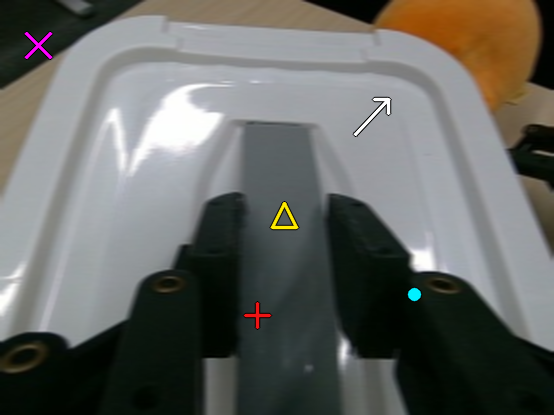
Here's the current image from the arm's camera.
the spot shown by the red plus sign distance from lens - 4 inches
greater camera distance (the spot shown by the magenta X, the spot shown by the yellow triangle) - the spot shown by the magenta X
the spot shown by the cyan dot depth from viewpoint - 3 inches
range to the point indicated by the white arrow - 6 inches
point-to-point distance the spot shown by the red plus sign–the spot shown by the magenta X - 69 inches
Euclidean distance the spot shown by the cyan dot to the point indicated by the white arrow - 4 inches
